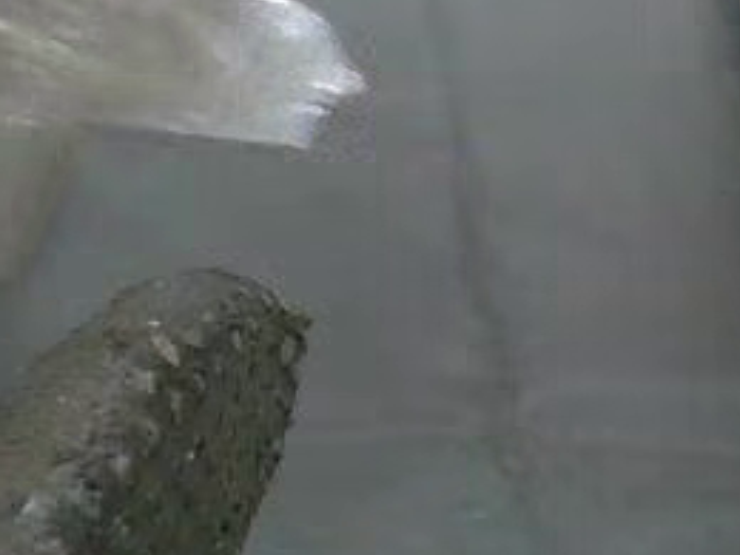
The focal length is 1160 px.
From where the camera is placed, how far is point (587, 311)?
21.1cm

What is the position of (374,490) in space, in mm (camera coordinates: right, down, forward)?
(1, 31, 176)

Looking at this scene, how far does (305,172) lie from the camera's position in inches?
8.98

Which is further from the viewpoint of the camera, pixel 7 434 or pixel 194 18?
pixel 194 18

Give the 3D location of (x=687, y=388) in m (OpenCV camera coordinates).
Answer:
(0.056, 0.020, 0.199)

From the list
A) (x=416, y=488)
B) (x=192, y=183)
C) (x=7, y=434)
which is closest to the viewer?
(x=7, y=434)

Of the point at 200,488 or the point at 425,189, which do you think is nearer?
the point at 200,488

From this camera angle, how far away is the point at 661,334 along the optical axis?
0.683 feet

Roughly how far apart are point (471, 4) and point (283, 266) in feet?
0.353

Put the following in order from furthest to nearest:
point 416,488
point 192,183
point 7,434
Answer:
point 192,183, point 416,488, point 7,434

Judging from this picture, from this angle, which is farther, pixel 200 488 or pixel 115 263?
pixel 115 263

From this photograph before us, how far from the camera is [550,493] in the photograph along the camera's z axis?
17.9 centimetres

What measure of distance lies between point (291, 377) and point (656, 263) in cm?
13.6

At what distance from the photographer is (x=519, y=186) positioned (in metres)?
0.235

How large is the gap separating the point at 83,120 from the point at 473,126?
0.256 feet

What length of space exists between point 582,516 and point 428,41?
0.132 m

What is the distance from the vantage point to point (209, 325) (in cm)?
8.7

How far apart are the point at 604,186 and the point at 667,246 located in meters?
0.020

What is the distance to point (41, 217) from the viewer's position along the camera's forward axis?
0.208 m

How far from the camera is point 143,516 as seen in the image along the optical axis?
7.3cm

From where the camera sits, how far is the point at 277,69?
0.250 m

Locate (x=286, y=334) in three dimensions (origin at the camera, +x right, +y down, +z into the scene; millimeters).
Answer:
(-7, 5, 99)

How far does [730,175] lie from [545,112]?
0.143 ft
